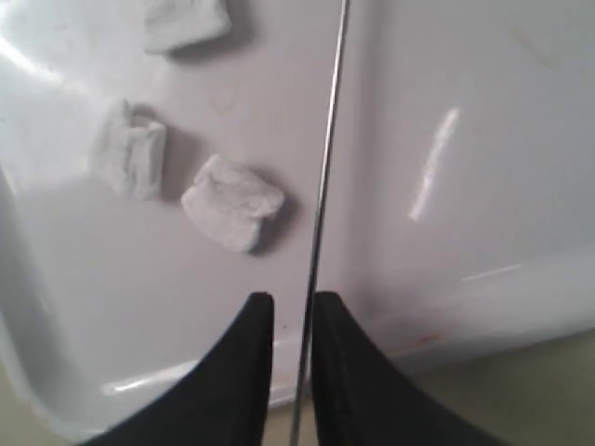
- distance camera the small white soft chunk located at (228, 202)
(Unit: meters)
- ~0.138 m
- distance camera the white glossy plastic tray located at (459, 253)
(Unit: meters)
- ~0.135 m
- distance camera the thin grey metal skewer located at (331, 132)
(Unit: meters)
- ~0.138 m
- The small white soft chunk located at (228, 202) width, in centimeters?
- ~2.4 cm
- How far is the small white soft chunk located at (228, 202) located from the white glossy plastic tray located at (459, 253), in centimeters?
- ~7.0 cm
